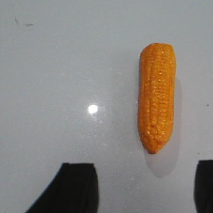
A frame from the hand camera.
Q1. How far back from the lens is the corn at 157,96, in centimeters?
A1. 30.9 cm

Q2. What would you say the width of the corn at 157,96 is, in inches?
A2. 1.5 in

